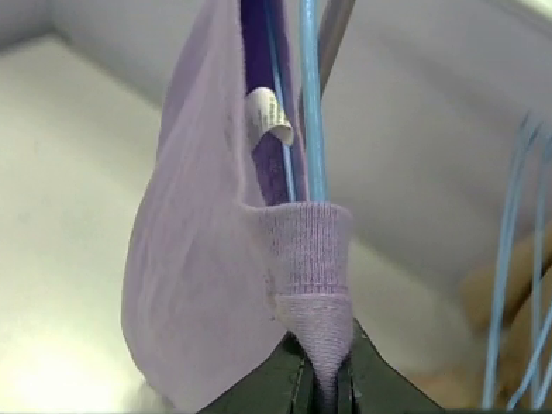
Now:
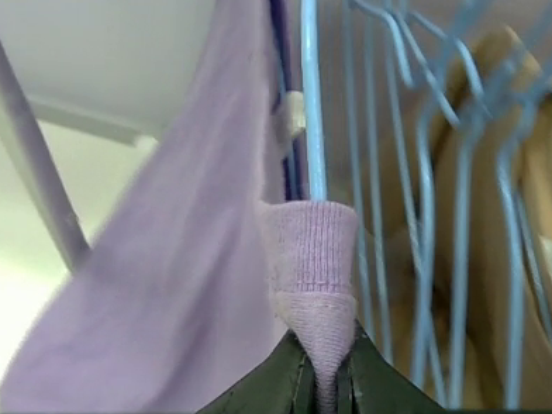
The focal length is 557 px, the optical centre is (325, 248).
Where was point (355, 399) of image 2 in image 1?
on the gripper
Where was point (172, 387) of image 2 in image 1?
hidden
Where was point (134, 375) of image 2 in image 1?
hidden
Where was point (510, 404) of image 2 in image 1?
out of view
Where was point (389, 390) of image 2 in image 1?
on the gripper
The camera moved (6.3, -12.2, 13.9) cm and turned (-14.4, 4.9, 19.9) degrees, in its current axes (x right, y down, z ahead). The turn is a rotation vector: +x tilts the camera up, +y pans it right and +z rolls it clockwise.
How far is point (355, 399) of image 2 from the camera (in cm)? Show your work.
Same point in image 1: it moves with the camera, so can't triangulate
Depth ≈ 8.8 cm
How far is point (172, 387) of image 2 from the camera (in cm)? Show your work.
Same point in image 1: hidden, so can't triangulate
Depth ≈ 39.5 cm
